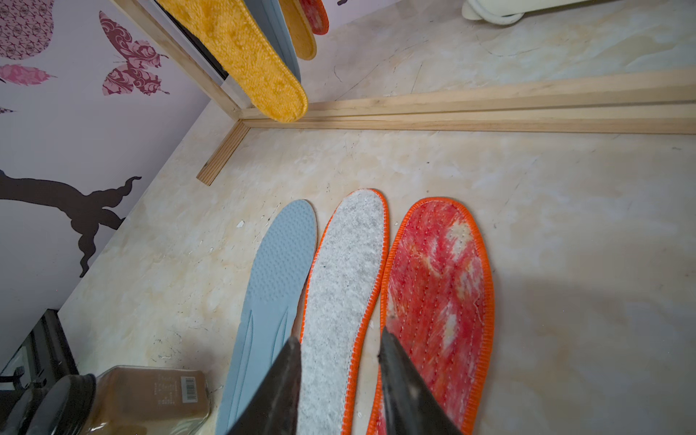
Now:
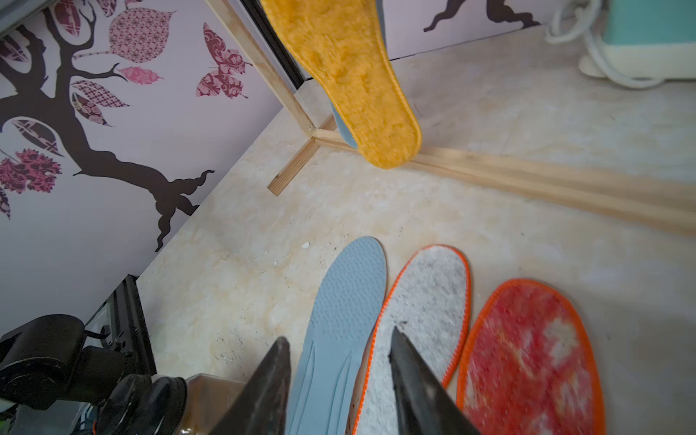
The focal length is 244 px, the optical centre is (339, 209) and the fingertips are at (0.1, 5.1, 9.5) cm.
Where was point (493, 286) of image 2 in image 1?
[405, 211]
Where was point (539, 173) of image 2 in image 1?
[430, 102]
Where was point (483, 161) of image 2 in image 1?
[388, 103]
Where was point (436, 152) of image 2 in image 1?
[349, 104]
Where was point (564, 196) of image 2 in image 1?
[456, 121]
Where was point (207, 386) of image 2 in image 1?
[124, 377]
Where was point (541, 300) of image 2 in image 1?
[442, 210]
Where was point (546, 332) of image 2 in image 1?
[448, 235]
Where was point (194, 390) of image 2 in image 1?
[106, 385]
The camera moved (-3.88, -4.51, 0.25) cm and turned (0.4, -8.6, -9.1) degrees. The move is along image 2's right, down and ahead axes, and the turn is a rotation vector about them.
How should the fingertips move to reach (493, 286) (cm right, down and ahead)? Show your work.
In image 1: (405, 211)
Lens distortion: small, but non-square pixels can throw off triangulation
Depth ≈ 20.9 cm
Right of the camera ≈ 13.2 cm
Down from the camera ≈ 6.2 cm
From the fingertips = (right, down, depth) − fingertips = (13.2, 6.2, 20.9) − (0.1, 5.1, 9.5) = (13.1, 1.1, 11.4) cm
Between the fingers? no
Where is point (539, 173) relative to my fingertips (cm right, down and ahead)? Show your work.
In image 1: (430, 102)
Lens distortion: small, but non-square pixels can throw off triangulation
Depth ≈ 20.9 cm
Right of the camera ≈ 17.2 cm
Down from the camera ≈ -2.8 cm
From the fingertips = (right, down, depth) − fingertips = (17.2, -2.8, 20.9) − (0.1, 5.1, 9.5) = (17.1, -7.9, 11.4) cm
Between the fingers? no
